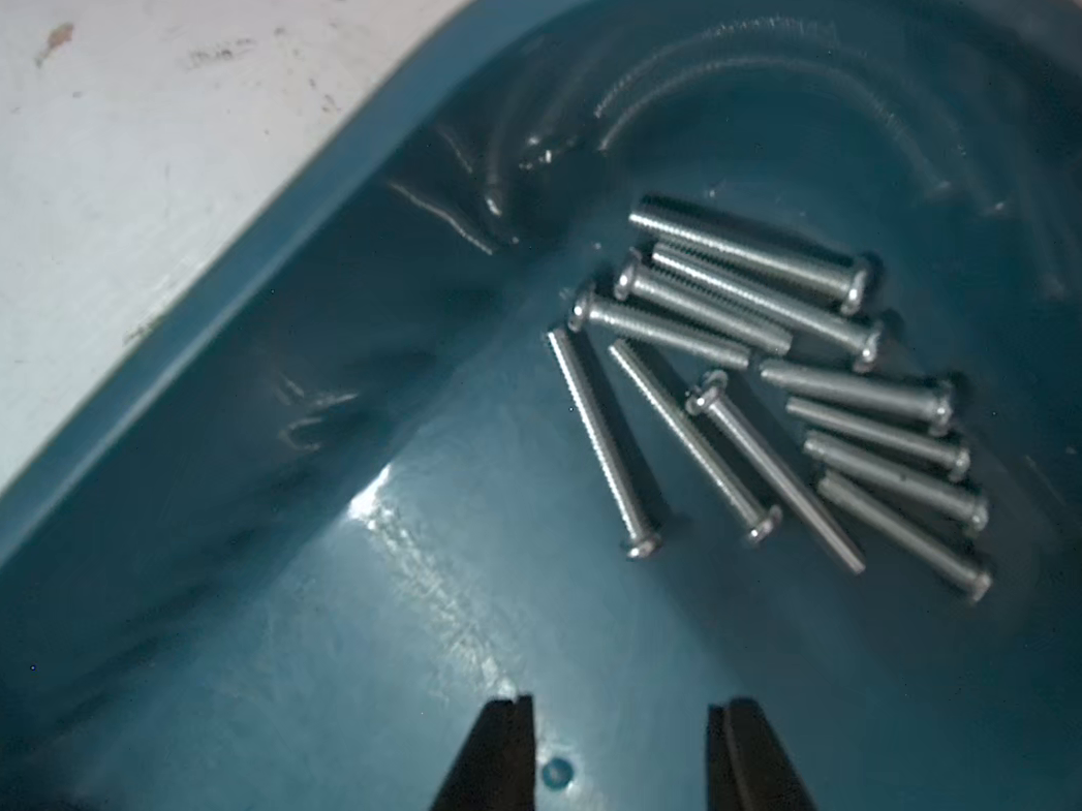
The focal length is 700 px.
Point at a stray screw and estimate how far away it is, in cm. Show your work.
Position in the image: (857, 336)
Endpoints: (660, 269), (880, 353)
Size in pixels = √((880 − 660)² + (353 − 269)²) = 235 px
Real size ≈ 4.2 cm
Depth = focal length × real size ÷ size in pixels = 700 × 4.2 ÷ 235 = 12.5 cm
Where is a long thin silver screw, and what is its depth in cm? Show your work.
Position in the image: (761, 517)
Endpoints: (629, 342), (770, 533)
Size in pixels = √((770 − 629)² + (533 − 342)²) = 237 px
Real size ≈ 4.3 cm
Depth = focal length × real size ÷ size in pixels = 700 × 4.3 ÷ 237 = 12.7 cm
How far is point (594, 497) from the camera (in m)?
0.133
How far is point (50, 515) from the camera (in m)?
0.083
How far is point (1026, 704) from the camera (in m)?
0.130
